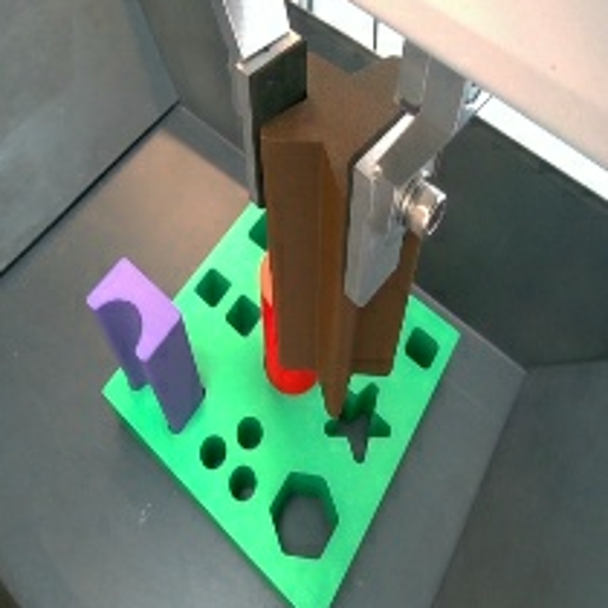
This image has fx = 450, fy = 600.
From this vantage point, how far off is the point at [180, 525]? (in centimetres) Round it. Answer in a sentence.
The distance from the camera to the point at [180, 525] is 39 centimeters.
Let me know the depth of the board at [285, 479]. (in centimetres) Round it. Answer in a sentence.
From the lens, the board at [285, 479] is about 36 centimeters away.
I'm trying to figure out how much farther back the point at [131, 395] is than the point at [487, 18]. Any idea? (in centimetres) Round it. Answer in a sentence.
The difference in camera distance, the point at [131, 395] minus the point at [487, 18], is 32 centimeters.
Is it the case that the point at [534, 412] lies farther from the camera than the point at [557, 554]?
Yes
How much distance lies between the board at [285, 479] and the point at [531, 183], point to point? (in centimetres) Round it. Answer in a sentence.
The Euclidean distance from the board at [285, 479] to the point at [531, 183] measures 27 centimeters.
